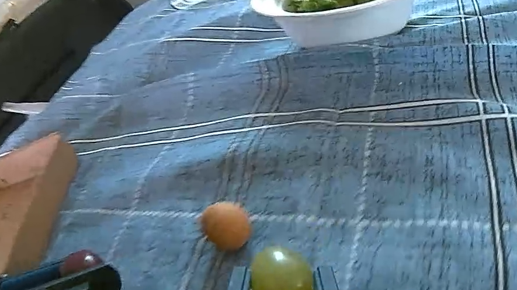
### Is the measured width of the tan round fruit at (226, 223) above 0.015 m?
Yes

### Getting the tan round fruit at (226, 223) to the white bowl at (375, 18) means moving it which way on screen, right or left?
Right

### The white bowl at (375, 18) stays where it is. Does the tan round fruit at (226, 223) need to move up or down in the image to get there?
Up

